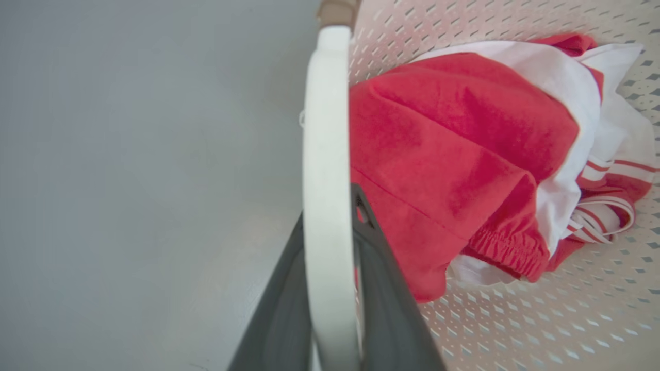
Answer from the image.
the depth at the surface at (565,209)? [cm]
16.1 centimetres
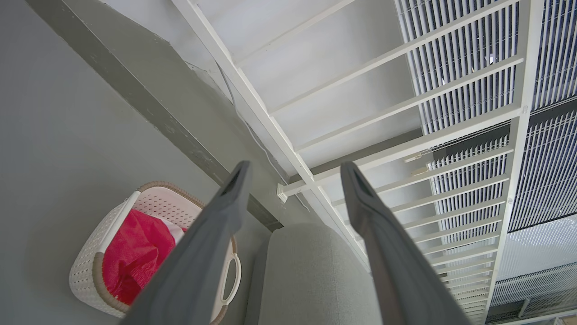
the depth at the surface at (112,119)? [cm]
53.6 centimetres
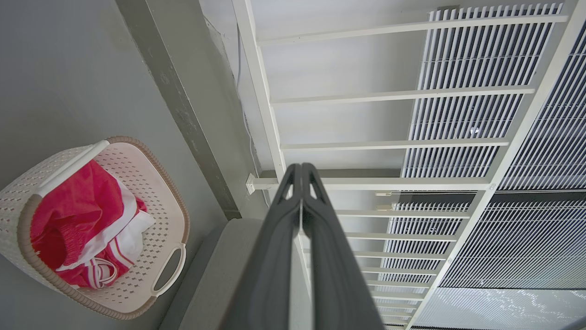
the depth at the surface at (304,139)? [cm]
112.7 centimetres
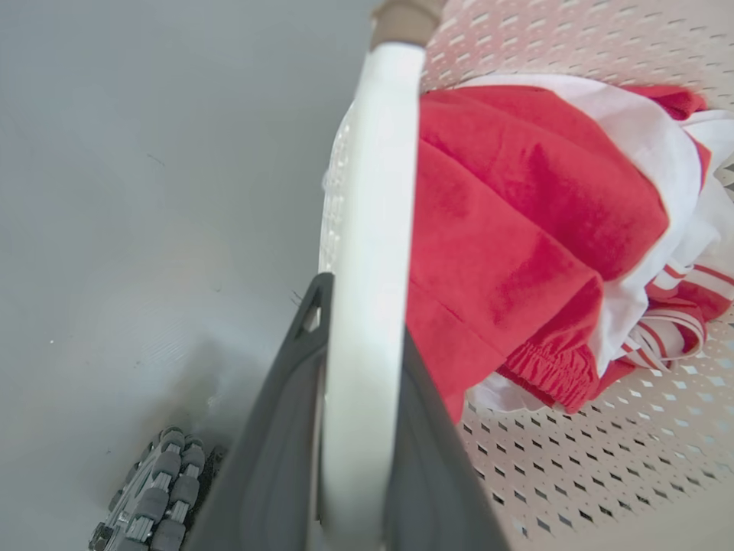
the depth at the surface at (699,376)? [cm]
24.2 centimetres
